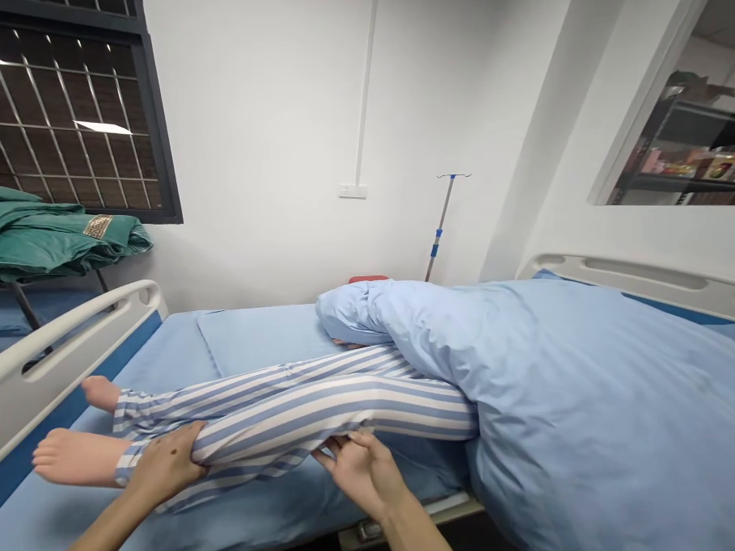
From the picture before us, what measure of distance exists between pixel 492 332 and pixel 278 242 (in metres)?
1.38

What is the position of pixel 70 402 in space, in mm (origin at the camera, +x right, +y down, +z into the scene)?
(-654, 371, 468)

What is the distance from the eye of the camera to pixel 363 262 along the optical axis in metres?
1.77

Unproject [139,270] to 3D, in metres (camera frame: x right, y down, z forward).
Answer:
(-1.318, -0.039, 1.266)

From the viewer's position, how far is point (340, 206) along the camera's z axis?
5.100 ft

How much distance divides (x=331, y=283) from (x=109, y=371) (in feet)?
4.15

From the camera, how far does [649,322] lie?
61.7 centimetres

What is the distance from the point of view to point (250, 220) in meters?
1.43

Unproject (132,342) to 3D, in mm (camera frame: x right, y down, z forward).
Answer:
(-785, 295, 734)

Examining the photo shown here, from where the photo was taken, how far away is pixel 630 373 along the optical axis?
47.1cm

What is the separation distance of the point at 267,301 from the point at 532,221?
1777mm

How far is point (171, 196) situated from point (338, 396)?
1.52m

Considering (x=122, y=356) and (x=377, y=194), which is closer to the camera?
(x=122, y=356)

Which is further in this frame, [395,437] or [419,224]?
[419,224]

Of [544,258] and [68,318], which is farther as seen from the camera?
[544,258]

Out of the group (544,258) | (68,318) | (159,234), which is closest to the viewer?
(68,318)

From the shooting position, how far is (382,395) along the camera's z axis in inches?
15.45

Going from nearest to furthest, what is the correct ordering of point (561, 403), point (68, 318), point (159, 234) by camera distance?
1. point (561, 403)
2. point (68, 318)
3. point (159, 234)

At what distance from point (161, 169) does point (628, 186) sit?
2.79 metres

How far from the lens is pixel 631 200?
199.9 centimetres

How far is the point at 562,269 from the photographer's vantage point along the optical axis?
1.43 meters

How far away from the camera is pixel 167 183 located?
116.9 centimetres

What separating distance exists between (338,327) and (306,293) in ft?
3.07
